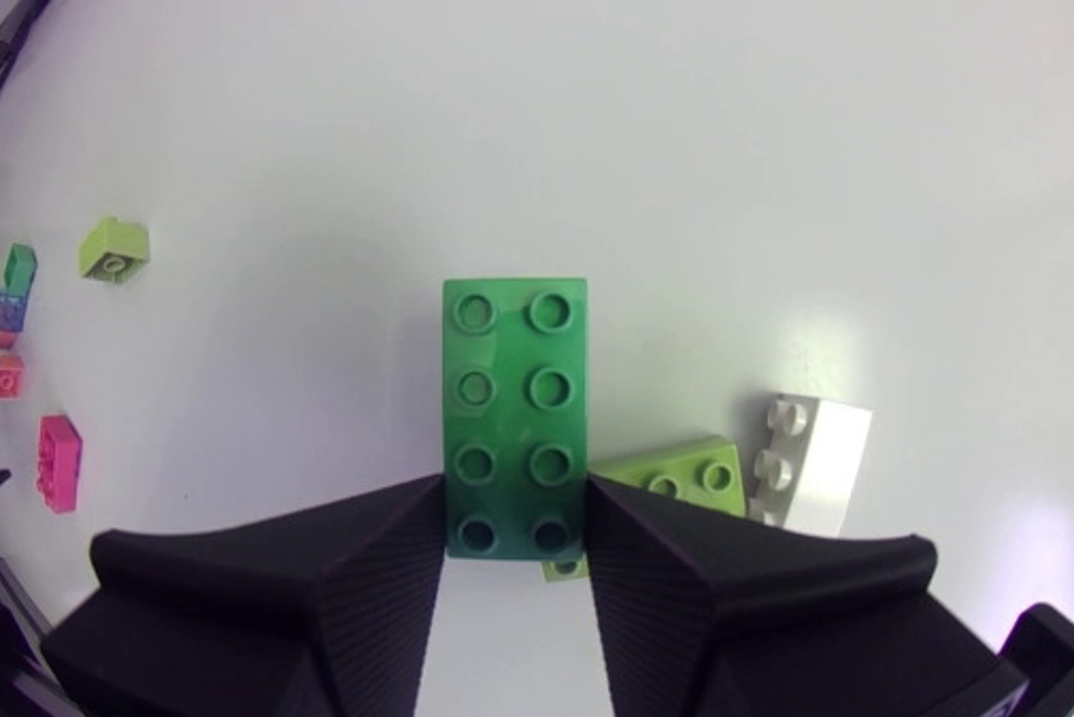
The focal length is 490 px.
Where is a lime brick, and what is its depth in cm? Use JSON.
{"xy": [679, 473], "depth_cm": 12.9}
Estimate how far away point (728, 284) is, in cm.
14.5
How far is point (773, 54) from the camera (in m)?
0.141
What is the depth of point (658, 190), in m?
0.149
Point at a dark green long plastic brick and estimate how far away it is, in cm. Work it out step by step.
Pixel: (515, 384)
Opposite edges: (515, 279), (515, 560)
Apparent span = 560 - 279 = 281 px
Actual span ≈ 6.5 cm
Distance = focal length × actual span / apparent span = 490 × 6.5 / 281 = 11.3 cm
